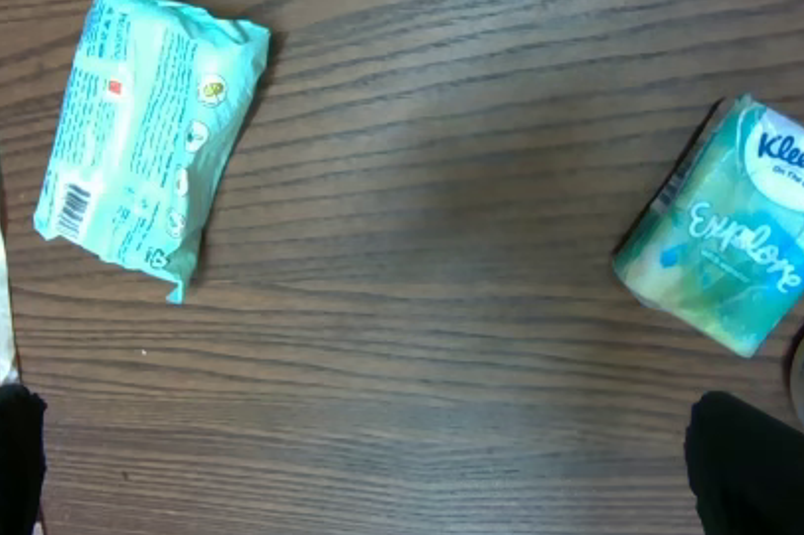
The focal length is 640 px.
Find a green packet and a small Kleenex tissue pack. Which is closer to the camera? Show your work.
Green packet: at (170, 62), depth ≈ 24.1 cm
Small Kleenex tissue pack: at (753, 216), depth ≈ 21.0 cm
Comparison: 21.0 < 24.1
Closer: small Kleenex tissue pack
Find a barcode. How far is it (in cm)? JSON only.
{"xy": [78, 196], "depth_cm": 26.5}
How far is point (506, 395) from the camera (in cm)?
26.6
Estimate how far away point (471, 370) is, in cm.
26.7
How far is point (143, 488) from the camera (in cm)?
31.2
